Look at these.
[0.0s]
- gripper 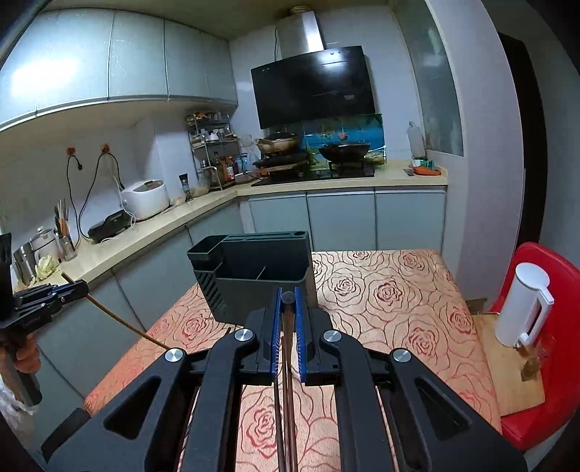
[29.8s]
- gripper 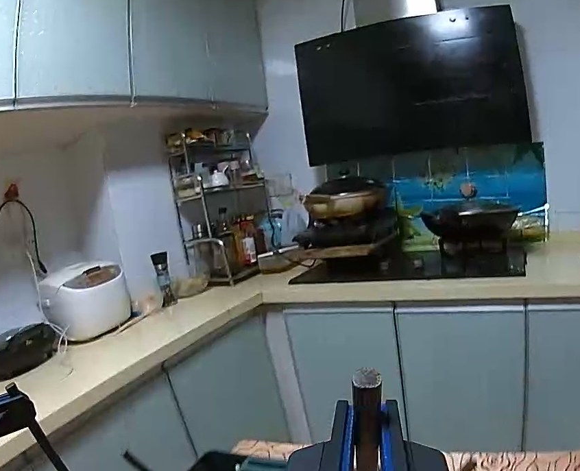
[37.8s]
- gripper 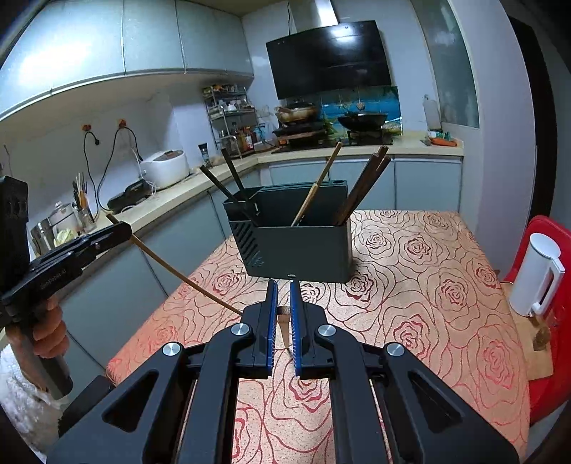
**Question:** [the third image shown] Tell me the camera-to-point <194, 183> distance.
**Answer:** 0.98 meters

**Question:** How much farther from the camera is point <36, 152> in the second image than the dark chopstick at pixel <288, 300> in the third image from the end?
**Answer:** 1.23 meters

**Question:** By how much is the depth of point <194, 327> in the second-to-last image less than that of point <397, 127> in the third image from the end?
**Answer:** 0.21 meters

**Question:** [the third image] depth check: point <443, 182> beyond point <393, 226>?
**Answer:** Yes

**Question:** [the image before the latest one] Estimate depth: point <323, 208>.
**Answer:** 1.38 meters

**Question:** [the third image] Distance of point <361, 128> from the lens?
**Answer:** 1.14 meters

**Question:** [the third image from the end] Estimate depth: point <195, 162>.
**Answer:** 1.47 meters

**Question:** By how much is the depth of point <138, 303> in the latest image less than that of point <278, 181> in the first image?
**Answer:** 0.66 meters

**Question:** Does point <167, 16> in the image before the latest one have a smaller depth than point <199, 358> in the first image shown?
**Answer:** No

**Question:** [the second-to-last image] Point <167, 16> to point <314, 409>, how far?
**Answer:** 1.49 meters

